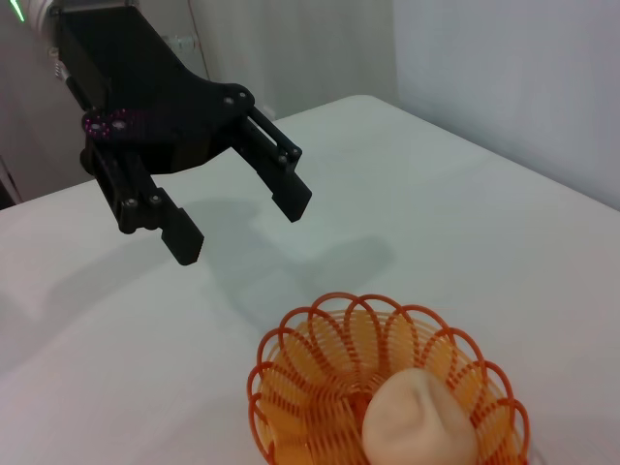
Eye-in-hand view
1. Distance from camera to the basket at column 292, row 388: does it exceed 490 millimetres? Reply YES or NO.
NO
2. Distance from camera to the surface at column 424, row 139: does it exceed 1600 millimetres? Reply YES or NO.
NO
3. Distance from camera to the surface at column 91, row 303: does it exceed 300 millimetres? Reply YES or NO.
YES
